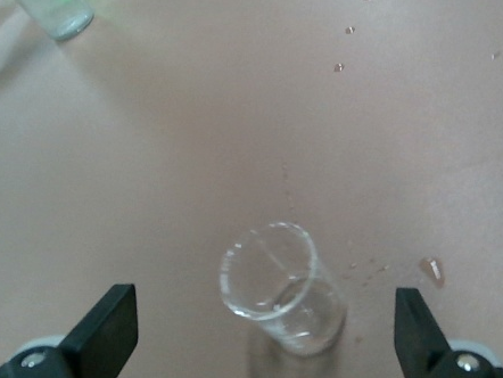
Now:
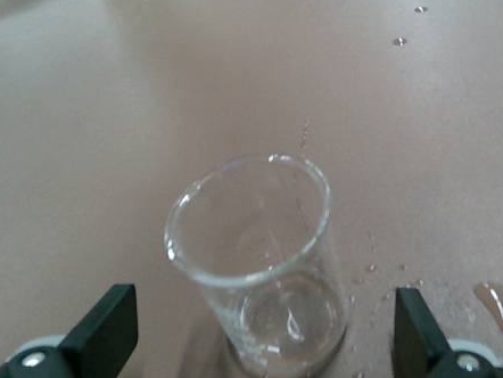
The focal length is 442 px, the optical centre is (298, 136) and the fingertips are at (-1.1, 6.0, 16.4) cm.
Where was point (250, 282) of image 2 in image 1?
[283, 312]
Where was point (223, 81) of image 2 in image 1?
[208, 132]
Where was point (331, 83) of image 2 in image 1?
[294, 119]
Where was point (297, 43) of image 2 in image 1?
[258, 84]
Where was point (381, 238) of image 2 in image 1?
[355, 242]
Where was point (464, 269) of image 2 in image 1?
[412, 252]
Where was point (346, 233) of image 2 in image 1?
[331, 244]
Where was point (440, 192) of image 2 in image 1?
[389, 199]
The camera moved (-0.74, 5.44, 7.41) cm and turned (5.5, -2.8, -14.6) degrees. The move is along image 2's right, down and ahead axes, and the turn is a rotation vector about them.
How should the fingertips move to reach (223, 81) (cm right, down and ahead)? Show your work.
In image 1: (208, 132)
Lens distortion: small
With the camera's turn undone = (208, 132) rotated by (-5.5, 2.8, 14.6) degrees = (228, 154)
Disparity in y = 154 - 81 = 73 px
Pixels from centre = 154 - 136 = 18 px
Depth = (focal length · move down - pixels from centre · move ahead) / disparity = (442 · 5.44 - 18 · 7.41) / 73 = (2404.48 - 133.38) / 73 = 2271.1 / 73 = 31.1 cm
Right of the camera = (x - centre x) · depth / focal length = (223 - 298) · 31.1 / 442 = -5.3 cm
Down from the camera = (y - centre y) · depth / focal length = (81 - 136) · 31.1 / 442 = -3.9 cm
From the fingertips = (right, down, depth) - fingertips = (-5.3, -3.9, 31.1) - (-1.1, 6.0, 16.4) = (-4.2, -9.9, 14.7) cm
Would closing now pinch that exact spot? no
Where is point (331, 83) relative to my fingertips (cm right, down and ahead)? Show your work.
In image 1: (294, 119)
Lens distortion: small
With the camera's turn undone = (294, 119) rotated by (-5.5, 2.8, 14.6) degrees = (314, 163)
Disparity in y = 163 - 83 = 80 px
Pixels from centre = 163 - 136 = 27 px
Depth = (focal length · move down - pixels from centre · move ahead) / disparity = (442 · 5.44 - 27 · 7.41) / 80 = (2404.48 - 200.07) / 80 = 2204.41 / 80 = 27.6 cm
Right of the camera = (x - centre x) · depth / focal length = (331 - 298) · 27.6 / 442 = 2.1 cm
Down from the camera = (y - centre y) · depth / focal length = (83 - 136) · 27.6 / 442 = -3.3 cm
From the fingertips = (right, down, depth) - fingertips = (2.1, -3.3, 27.6) - (-1.1, 6.0, 16.4) = (3.2, -9.3, 11.2) cm
Would closing now pinch that exact spot? no
